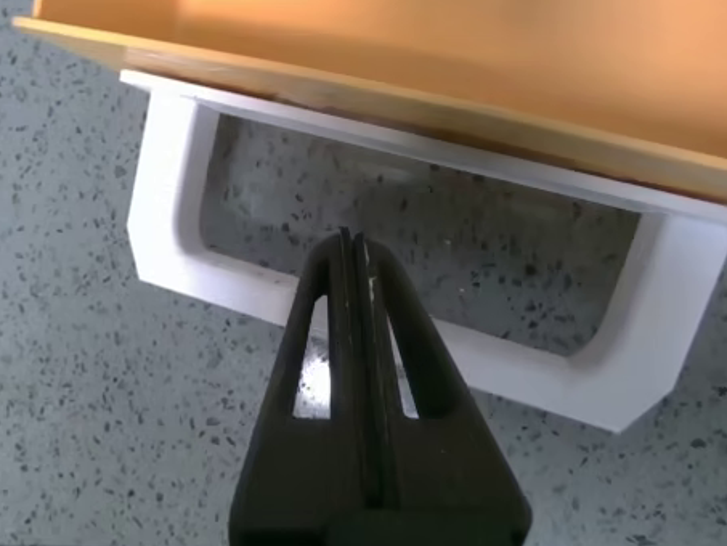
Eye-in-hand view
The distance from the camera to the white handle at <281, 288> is fourteen centimetres.
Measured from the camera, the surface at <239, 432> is eighteen centimetres away.
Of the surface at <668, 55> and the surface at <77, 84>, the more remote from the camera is the surface at <77, 84>.
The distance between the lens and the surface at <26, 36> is eighteen centimetres.
